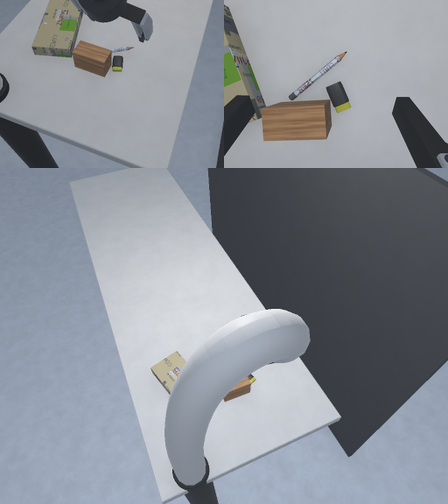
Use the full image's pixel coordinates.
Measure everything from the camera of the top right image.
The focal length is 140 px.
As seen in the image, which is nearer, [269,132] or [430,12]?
[269,132]

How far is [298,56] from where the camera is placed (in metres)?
0.23

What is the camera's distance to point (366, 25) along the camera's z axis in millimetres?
215

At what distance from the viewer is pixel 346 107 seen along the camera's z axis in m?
0.21

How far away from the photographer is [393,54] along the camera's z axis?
21.2 centimetres

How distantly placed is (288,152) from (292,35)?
0.618 feet

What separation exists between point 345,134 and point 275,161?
12.3 centimetres

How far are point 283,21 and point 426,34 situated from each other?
0.709 ft

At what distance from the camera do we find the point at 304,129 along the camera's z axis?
173 millimetres

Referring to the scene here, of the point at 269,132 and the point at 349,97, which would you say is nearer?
the point at 269,132

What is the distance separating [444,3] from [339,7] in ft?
0.50

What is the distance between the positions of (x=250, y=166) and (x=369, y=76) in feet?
0.80

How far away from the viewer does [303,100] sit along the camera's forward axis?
0.742 feet

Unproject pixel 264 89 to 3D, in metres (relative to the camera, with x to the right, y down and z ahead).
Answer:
(-0.116, 0.009, 0.232)

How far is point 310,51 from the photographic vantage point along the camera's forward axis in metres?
0.22

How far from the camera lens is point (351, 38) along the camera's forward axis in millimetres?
217

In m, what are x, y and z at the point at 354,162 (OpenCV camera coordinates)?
(0.030, 0.120, 0.221)

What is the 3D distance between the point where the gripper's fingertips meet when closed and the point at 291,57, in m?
0.15

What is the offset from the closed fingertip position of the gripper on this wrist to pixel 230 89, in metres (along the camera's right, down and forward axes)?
(-0.140, -0.008, 0.097)

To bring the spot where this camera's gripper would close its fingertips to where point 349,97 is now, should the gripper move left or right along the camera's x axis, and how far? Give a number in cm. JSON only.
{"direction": "right", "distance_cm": 3.0}

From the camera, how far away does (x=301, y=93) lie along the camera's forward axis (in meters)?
0.23

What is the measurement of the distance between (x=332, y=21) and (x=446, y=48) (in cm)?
17.1

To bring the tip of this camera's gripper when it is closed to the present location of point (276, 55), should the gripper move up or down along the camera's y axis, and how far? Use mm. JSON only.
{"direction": "up", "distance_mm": 62}

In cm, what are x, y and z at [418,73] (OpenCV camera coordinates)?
(12.1, -1.5, 20.9)
